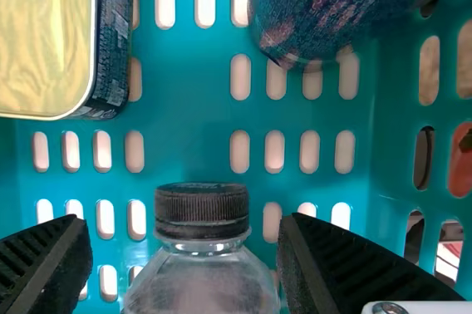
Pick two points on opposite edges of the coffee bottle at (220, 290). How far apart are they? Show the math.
Actual size ≈ 6.1 cm
Opposite edges: (126, 290), (276, 290)
Size in the image = 276 − 126 = 150 px
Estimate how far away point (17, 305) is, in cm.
7.5
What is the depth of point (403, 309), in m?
0.066
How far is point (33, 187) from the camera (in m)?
0.181
